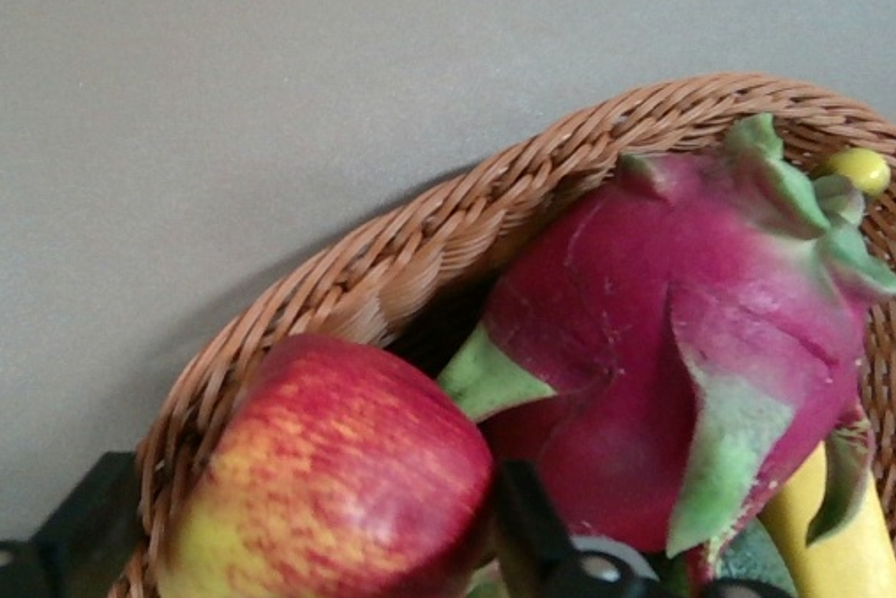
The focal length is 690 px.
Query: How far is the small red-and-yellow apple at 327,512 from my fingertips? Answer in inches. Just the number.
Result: 1.9
